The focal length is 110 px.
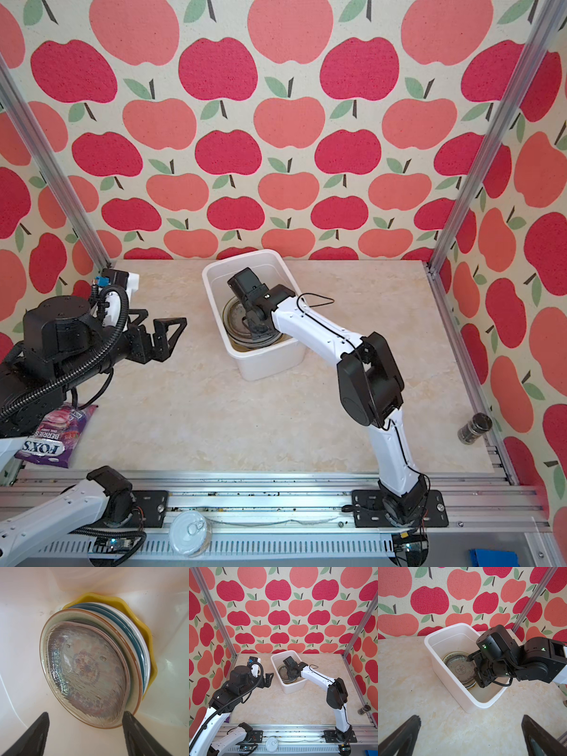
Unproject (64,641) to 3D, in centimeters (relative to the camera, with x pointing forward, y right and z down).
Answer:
(17.0, -5.0, -3.1)

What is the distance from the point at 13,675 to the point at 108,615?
198 millimetres

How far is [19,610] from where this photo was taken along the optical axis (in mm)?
167

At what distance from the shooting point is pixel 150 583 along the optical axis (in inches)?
5.40

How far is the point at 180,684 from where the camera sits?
162 millimetres

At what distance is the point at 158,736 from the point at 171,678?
0.12m

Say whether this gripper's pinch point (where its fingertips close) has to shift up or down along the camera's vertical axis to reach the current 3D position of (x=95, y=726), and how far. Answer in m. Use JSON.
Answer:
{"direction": "down", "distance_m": 0.057}

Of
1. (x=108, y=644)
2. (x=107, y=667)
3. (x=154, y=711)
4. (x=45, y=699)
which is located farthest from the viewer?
(x=45, y=699)

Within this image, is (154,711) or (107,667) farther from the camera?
(154,711)

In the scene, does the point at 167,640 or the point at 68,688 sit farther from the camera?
the point at 68,688

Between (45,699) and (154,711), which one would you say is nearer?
(154,711)

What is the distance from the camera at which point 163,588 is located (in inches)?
5.28

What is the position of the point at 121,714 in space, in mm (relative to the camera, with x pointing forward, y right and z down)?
(154, 36, 69)

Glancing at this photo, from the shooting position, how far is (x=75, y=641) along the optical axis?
160mm

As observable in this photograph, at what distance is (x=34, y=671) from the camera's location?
22.3 centimetres

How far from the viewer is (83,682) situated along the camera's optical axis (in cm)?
19.1

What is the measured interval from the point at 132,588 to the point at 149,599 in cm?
2.7

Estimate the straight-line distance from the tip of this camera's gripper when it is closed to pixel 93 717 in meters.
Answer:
0.10

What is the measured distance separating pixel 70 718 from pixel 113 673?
149 mm

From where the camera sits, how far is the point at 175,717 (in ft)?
0.60

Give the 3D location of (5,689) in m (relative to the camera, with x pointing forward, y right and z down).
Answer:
(0.182, -0.164, 0.048)

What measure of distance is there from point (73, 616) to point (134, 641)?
0.08 metres

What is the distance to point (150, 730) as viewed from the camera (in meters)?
0.21

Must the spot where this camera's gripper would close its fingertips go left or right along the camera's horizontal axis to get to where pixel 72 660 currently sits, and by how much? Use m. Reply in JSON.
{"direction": "left", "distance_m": 0.030}

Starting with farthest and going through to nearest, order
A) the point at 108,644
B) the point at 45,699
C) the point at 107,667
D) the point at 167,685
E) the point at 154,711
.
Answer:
the point at 45,699, the point at 154,711, the point at 167,685, the point at 107,667, the point at 108,644

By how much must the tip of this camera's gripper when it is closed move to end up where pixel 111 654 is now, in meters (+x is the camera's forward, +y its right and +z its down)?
(0.034, 0.029, -0.055)
